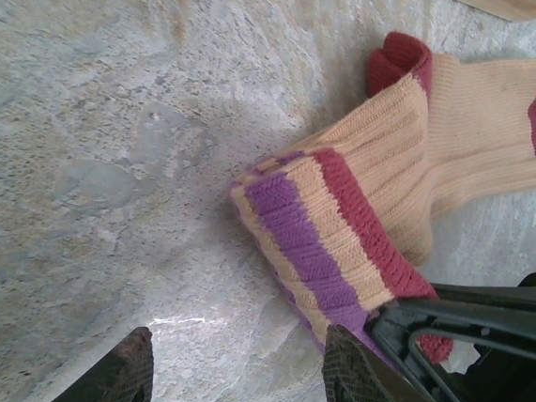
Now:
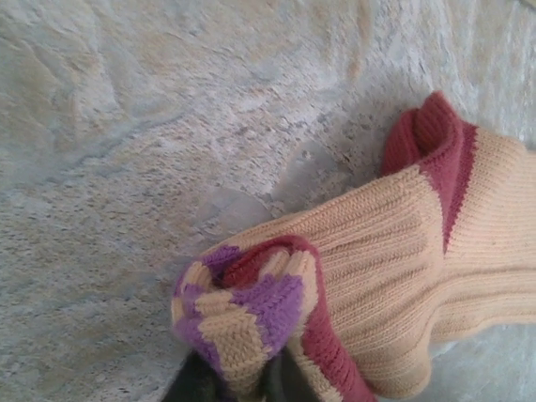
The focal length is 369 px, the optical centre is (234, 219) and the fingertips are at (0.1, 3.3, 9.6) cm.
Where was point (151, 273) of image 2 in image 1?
[22, 252]
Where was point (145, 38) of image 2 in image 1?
out of view
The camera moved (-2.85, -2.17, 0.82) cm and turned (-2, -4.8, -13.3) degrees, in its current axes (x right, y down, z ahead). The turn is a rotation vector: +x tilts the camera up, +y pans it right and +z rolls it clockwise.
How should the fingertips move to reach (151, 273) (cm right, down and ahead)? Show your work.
In image 1: (22, 252)
Lens distortion: small
Without the rotation = (22, 252) rotated by (2, 4.8, 13.3) degrees = (61, 194)
Shift in x = 61 - 151 = -90 px
Pixels from centre = 61 - 234 = -173 px
Depth = (focal length * move right - pixels from centre * move ahead) / shift = (369 * (-2.85) - (-173) * 0.82) / (-90) = (-1051.65 - (-141.86)) / (-90) = -909.79 / (-90) = 10.1 cm
Right of the camera = (x - centre x) * depth / focal length = (151 - 234) * 10.1 / 369 = -2.3 cm
Down from the camera = (y - centre y) * depth / focal length = (273 - 219) * 10.1 / 369 = 1.5 cm
From the fingertips = (right, down, depth) - fingertips = (-2.3, 1.5, 10.1) - (0.1, 3.3, 9.6) = (-2.4, -1.8, 0.5) cm
Between the fingers? maybe
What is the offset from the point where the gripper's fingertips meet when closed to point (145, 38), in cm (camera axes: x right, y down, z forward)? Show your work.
In image 1: out of view, so can't triangulate
Depth by eye ≈ 8.5 cm
Right of the camera = (x - centre x) * depth / focal length = (145 - 234) * 8.5 / 369 = -2.1 cm
Down from the camera = (y - centre y) * depth / focal length = (38 - 219) * 8.5 / 369 = -4.2 cm
From the fingertips = (right, down, depth) - fingertips = (-2.1, -4.2, 8.5) - (0.1, 3.3, 9.6) = (-2.2, -7.5, -1.1) cm
Between the fingers? no
